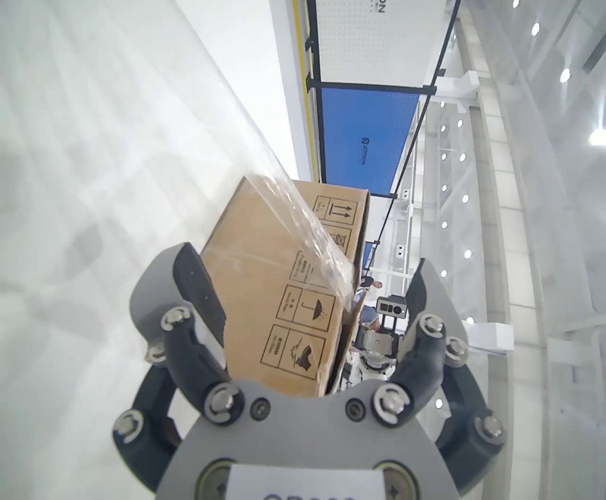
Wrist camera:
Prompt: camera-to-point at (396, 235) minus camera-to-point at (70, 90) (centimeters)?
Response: 652.2 cm.

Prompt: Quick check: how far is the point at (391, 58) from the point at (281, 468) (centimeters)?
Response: 249.4 cm.

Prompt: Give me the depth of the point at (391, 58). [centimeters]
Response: 179.7 cm.

